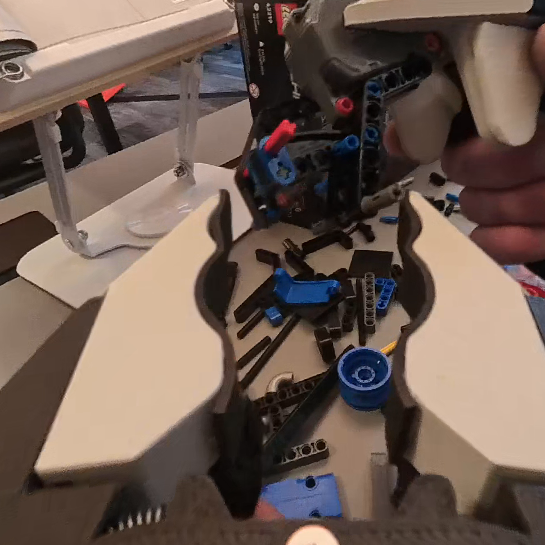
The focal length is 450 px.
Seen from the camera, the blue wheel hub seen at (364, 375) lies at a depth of 10 in.
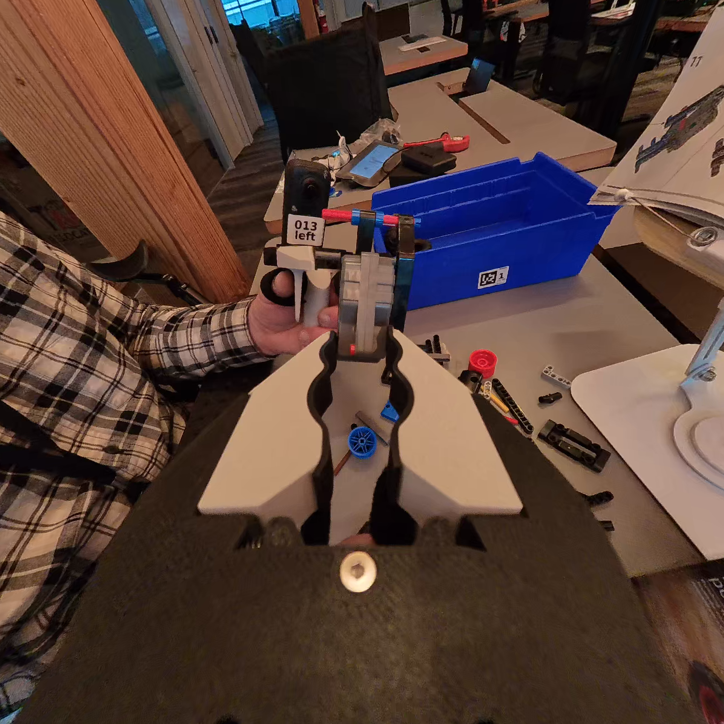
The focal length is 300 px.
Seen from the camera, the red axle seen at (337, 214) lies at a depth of 7 in.
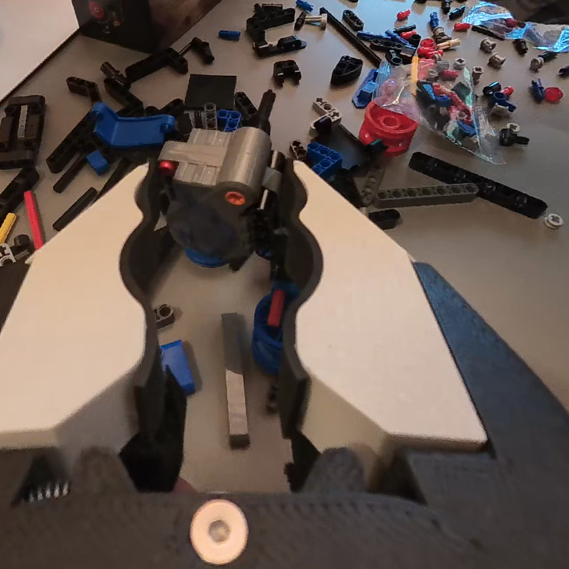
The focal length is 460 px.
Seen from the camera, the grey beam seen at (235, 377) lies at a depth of 8 in.
